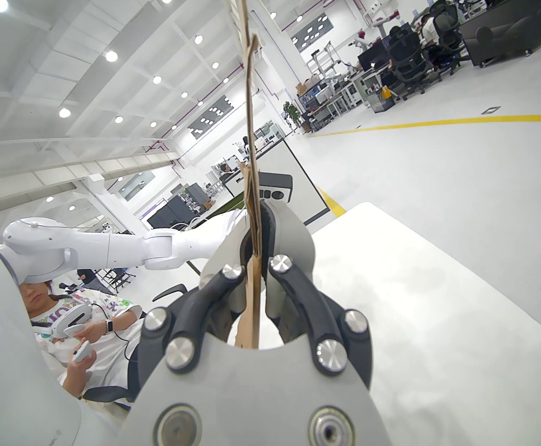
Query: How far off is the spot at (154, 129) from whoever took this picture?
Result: Estimated at 6.055 m.
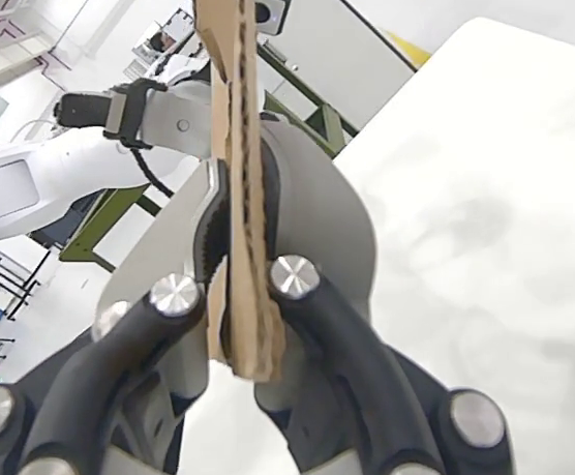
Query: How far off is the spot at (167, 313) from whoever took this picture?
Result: Estimated at 0.081 m.
